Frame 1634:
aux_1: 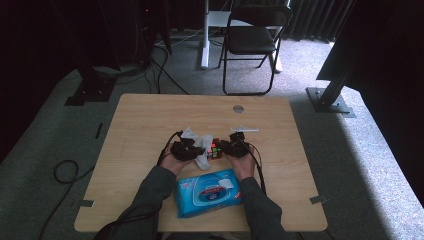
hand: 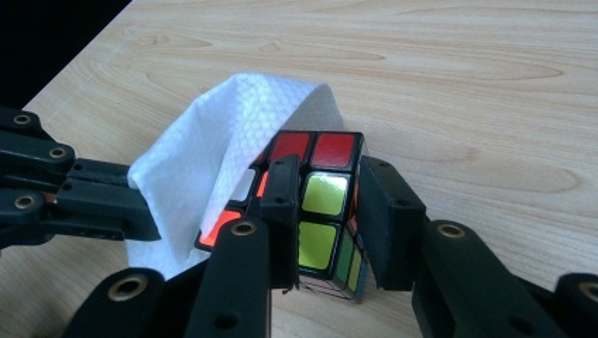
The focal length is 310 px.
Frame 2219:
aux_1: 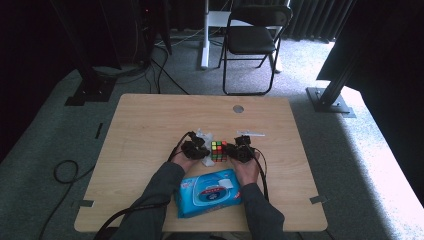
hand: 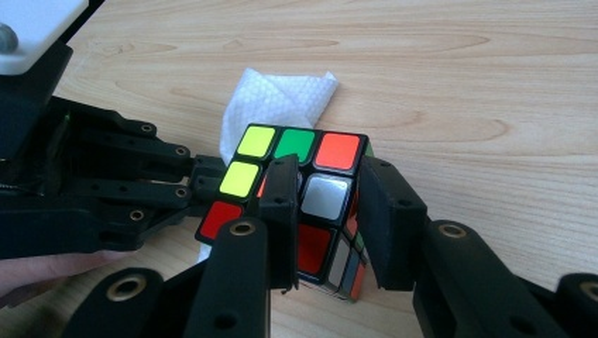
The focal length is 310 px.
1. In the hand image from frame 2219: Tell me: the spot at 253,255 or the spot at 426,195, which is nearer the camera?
The spot at 253,255.
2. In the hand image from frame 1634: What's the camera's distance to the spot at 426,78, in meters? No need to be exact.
0.19m.
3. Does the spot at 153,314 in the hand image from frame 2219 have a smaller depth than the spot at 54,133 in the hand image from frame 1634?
Yes.
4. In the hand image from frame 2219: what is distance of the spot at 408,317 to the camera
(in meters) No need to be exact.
0.13m.
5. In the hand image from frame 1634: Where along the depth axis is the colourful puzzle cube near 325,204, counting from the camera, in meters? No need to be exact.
0.09m.
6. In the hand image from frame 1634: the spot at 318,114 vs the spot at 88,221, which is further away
The spot at 318,114.
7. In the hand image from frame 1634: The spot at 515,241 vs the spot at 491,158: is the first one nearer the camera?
Yes.
